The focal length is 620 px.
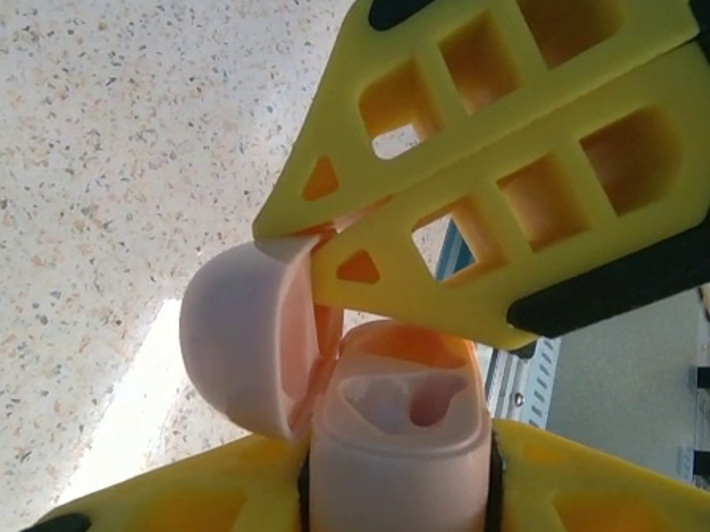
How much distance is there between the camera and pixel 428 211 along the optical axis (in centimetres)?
7.9

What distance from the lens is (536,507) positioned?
6.8 cm

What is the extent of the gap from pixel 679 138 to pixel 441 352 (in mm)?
42

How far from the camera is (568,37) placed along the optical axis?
2.97 inches

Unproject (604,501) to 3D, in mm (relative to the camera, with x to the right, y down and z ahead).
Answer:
(28, 27, 70)

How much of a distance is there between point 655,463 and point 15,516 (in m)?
0.634

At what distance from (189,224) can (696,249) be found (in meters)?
0.232

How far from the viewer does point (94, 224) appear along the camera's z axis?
0.793 ft

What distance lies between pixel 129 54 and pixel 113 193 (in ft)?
0.197

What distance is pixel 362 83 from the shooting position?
8.0cm

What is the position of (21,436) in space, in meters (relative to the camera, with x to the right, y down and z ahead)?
(-0.113, 0.058, 0.220)

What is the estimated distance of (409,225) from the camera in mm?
81

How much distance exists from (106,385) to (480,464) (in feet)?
0.665

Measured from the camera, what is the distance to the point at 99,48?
24.7cm

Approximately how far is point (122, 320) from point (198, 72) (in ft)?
0.379

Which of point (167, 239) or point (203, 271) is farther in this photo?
point (167, 239)

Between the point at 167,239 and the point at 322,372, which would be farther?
the point at 167,239

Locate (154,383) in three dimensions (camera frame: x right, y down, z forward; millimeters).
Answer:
(-80, 47, 256)

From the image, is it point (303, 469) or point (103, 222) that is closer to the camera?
point (303, 469)

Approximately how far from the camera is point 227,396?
7.8 cm

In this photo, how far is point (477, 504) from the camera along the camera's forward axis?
0.072m
